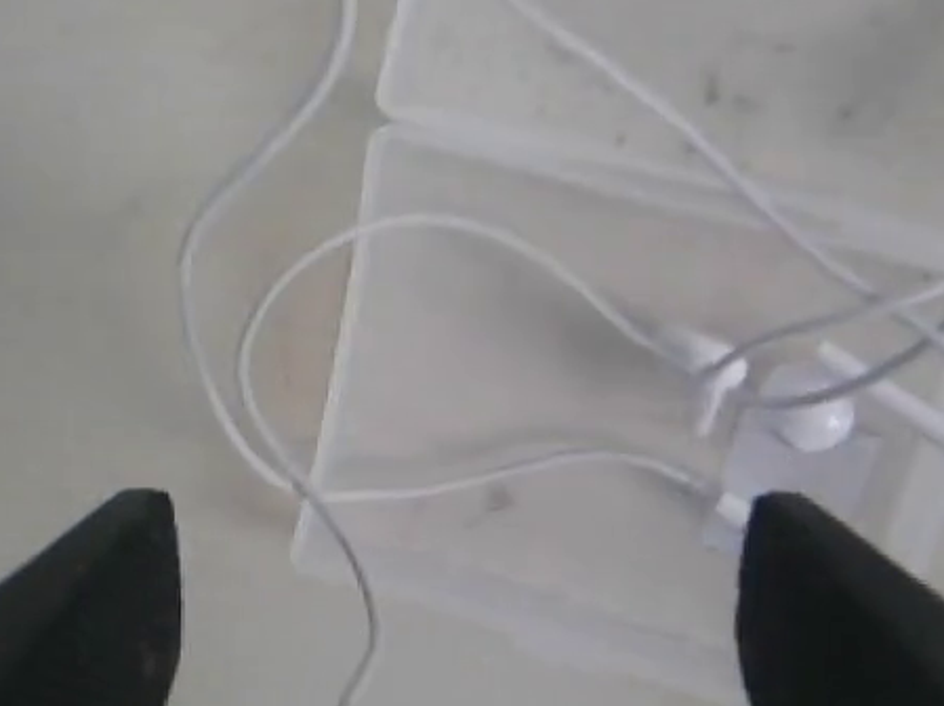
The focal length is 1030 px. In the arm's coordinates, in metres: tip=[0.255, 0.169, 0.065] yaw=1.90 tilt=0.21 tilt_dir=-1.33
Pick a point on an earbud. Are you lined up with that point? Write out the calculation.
Earbud: at (812, 429)
Spot straight below the gripper: (552, 306)
Error right in the picture ≈ 0.051 m
Error up in the picture ≈ -0.018 m
Picture right, in the arm's axes = (cos(yaw), sin(yaw)) = (cos(1.90), sin(1.90)) = (-0.323, 0.946)
Picture up, in the arm's axes = (-sin(yaw), cos(yaw)) = (-0.946, -0.323)
Move = error right · picture right + error up · picture up = 0.051 · (-0.323, 0.946) + (-0.018) · (-0.946, -0.323) = (0.001, 0.054) m
Target = tip + move = (0.255, 0.169) + (0.001, 0.054) = (0.256, 0.223) m
Length of the move = √(0.001² + 0.054²) = 0.054 m
Lined up (within 0.02 m)? 0.054 ≥ 0.02, so no
